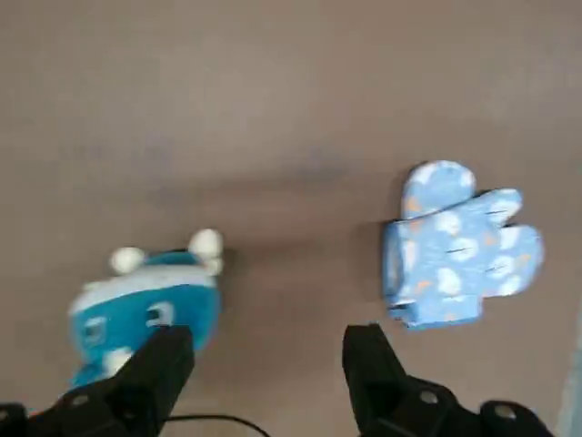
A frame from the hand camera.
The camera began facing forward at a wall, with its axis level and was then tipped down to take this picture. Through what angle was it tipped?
Approximately 74 degrees
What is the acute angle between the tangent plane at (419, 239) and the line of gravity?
Approximately 65 degrees
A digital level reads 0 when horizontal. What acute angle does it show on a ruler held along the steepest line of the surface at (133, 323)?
Approximately 39 degrees
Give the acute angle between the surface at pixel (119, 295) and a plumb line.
Approximately 28 degrees
